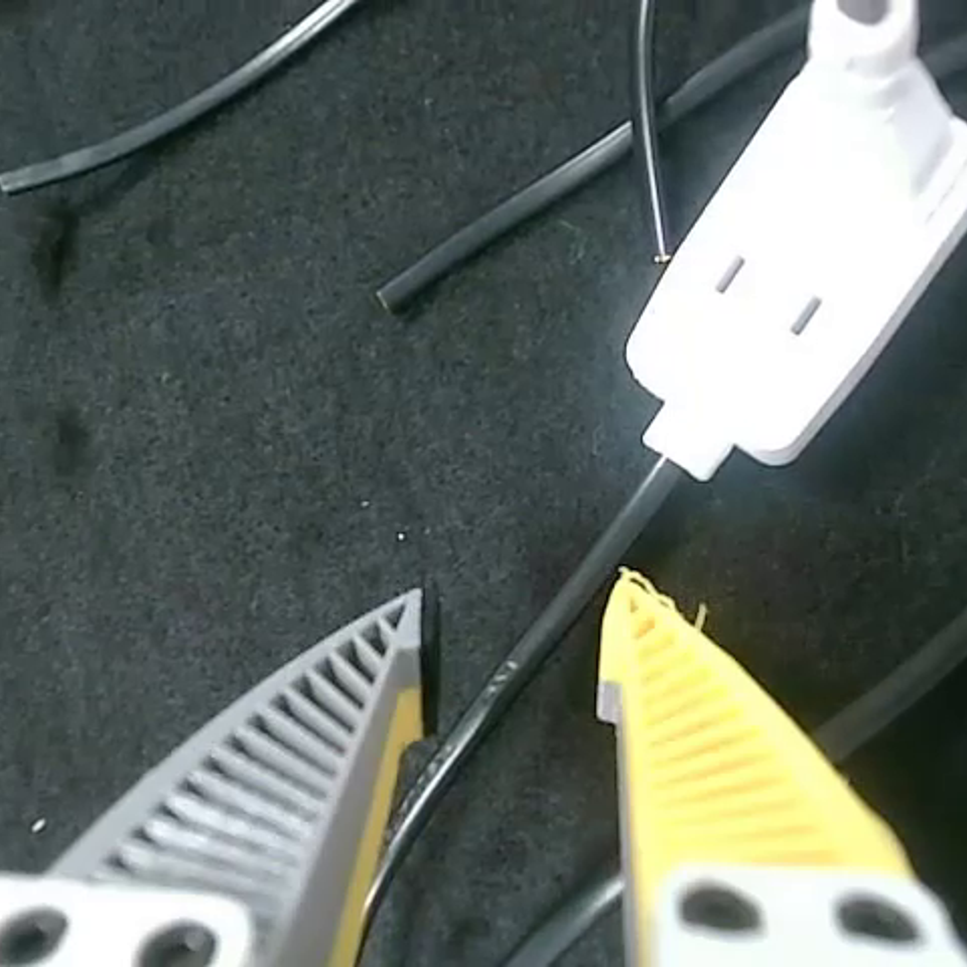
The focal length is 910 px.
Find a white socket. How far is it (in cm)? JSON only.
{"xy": [812, 272], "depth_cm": 12.4}
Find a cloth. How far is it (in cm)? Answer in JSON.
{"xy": [93, 442], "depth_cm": 18.5}
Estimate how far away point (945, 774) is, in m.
0.128
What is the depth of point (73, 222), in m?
0.197
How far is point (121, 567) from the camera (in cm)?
17.8
